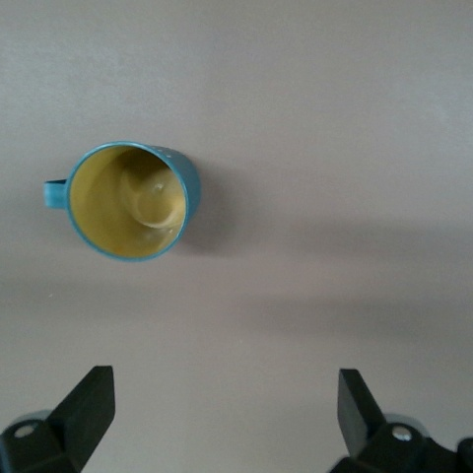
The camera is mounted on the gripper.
Excluding the object nearer the right edge of the view, which one remains, the cup or the handle?
The handle
If you rotated the image a half turn, which side of the cup would the handle be on, right or left?
Right
